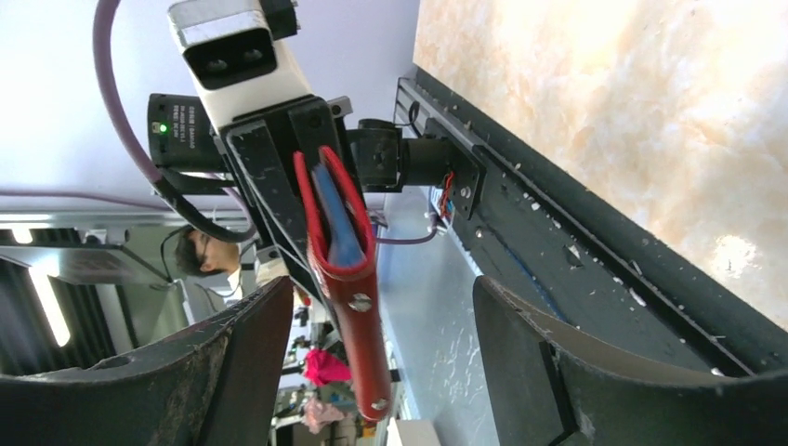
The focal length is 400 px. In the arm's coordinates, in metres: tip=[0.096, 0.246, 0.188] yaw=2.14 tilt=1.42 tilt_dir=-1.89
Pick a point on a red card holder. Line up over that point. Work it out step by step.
Red card holder: at (348, 283)
Going straight down, the gripper lands at: (744, 270)
Offset right in the image: about 0.012 m, ignoring height (the point only appears left of the landing spot because of the viewpoint)
Offset up in the image: about 0.001 m
Image right, in the arm's axes = (cos(yaw), sin(yaw)) = (cos(2.14), sin(2.14)) = (-0.539, 0.842)
Image up, in the arm's axes = (-sin(yaw), cos(yaw)) = (-0.842, -0.539)
Move = offset right * image right + offset up * image up = 0.012 * (-0.539, 0.842) + 0.001 * (-0.842, -0.539) = (-0.007, 0.010) m
New position = tip + move = (0.096, 0.246) + (-0.007, 0.010) = (0.089, 0.256) m
Length of the move = sqrt((-0.007)^2 + 0.010^2) = 0.012 m
Lined up before moving (within 0.02 m)? 0.012 < 0.02, so yes
